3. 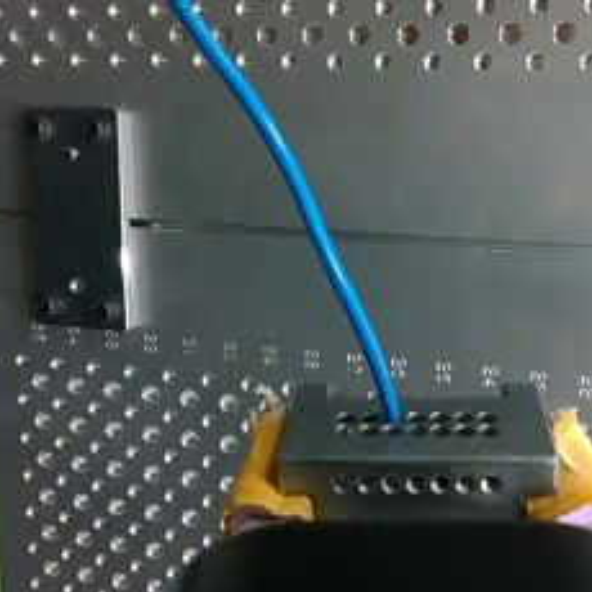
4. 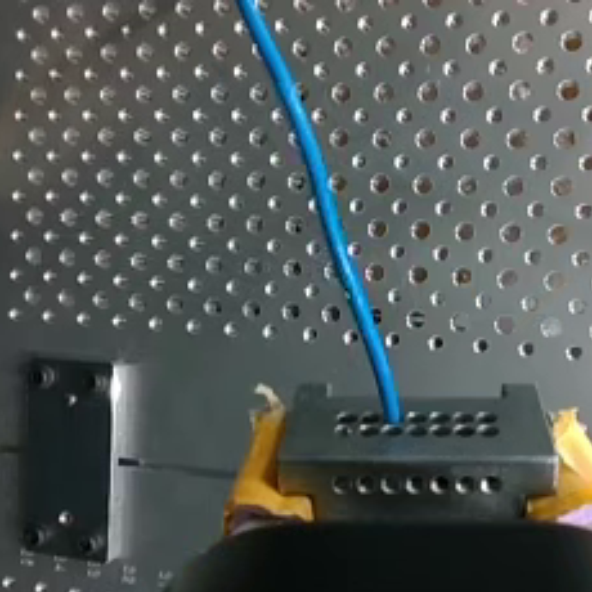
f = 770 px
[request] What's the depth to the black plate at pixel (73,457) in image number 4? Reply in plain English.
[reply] Around 386 millimetres.
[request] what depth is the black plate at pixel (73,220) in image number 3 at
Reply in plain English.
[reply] Roughly 355 millimetres.
